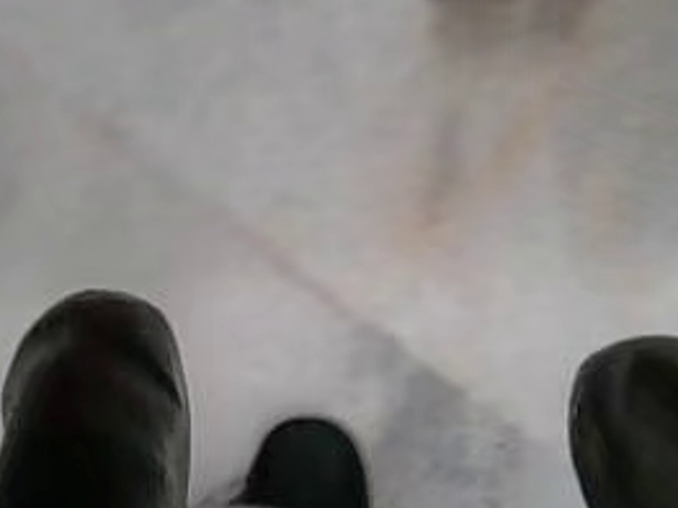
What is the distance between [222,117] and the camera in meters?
0.647

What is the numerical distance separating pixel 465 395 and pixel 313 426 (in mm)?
91

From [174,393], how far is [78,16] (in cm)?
60.7

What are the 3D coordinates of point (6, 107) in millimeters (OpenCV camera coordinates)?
(-211, -93, 656)

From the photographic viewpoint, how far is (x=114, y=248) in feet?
2.103

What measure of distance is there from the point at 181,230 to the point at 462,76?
0.191m

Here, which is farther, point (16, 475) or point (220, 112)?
point (220, 112)

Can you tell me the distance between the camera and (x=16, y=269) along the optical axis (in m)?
0.642

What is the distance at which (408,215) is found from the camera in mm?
633

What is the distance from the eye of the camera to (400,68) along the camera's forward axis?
2.116ft

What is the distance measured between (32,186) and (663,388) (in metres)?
0.600

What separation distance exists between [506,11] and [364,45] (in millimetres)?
85

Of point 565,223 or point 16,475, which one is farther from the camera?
point 565,223

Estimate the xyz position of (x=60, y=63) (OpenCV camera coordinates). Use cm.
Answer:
(-17.6, -11.9, 65.7)

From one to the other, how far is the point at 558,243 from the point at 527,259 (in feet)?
0.065

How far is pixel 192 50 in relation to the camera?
2.143ft

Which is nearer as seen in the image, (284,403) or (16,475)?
(16,475)

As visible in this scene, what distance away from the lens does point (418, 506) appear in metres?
0.609

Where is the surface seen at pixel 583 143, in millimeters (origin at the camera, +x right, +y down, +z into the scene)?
(141, -62, 634)

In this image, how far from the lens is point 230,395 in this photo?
0.624m

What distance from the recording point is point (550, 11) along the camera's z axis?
0.645m
